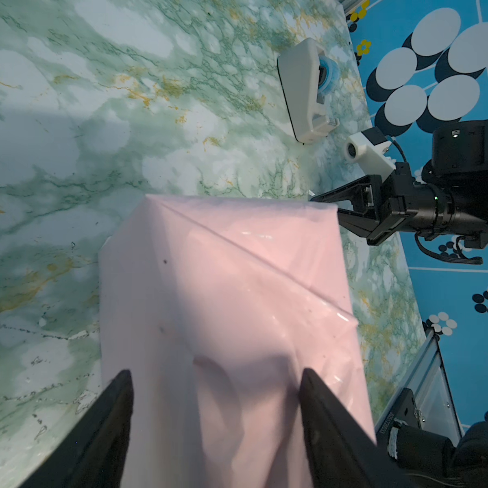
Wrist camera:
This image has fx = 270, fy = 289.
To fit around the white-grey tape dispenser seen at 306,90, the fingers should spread 2.6in.
